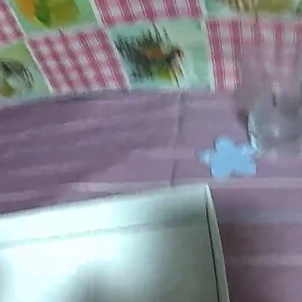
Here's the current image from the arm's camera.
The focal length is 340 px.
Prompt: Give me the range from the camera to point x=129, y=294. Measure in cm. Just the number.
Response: 24.3

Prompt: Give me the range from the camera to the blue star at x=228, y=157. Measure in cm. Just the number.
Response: 34.7

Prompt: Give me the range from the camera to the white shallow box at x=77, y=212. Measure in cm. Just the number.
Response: 28.4

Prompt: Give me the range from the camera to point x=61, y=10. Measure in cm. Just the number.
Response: 40.3

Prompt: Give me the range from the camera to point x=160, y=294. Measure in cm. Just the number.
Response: 23.8

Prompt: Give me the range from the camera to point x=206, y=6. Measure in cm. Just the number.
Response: 36.7

